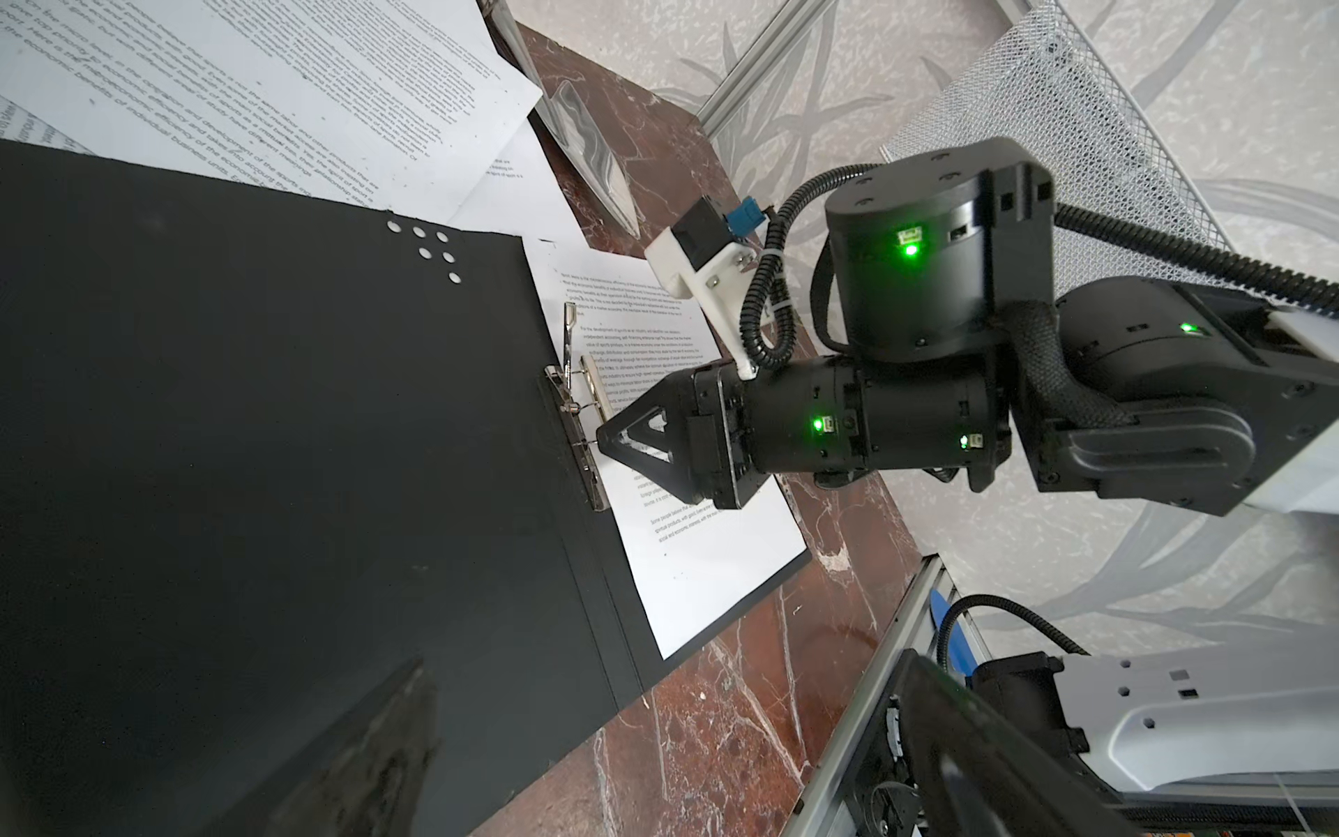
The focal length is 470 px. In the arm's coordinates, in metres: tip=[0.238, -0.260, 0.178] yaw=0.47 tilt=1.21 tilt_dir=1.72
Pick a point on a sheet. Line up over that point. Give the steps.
Sheet: at (704, 556)
Where the gripper would land: (404, 740)
Error right in the image: about 0.179 m
Error up in the image: about 0.114 m
Image right, in the arm's axes = (cos(yaw), sin(yaw)) = (cos(0.47), sin(0.47)) = (0.892, 0.453)
Image up, in the arm's axes = (-sin(yaw), cos(yaw)) = (-0.453, 0.892)
Move = error right * image right + error up * image up = 0.179 * (0.892, 0.453) + 0.114 * (-0.453, 0.892) = (0.108, 0.183) m
Target = tip + move = (0.238, -0.260) + (0.108, 0.183) = (0.346, -0.077) m
Distance to move = sqrt(0.108^2 + 0.183^2) = 0.212 m
Already lined up (within 0.02 m)? 0.212 >= 0.02, so no
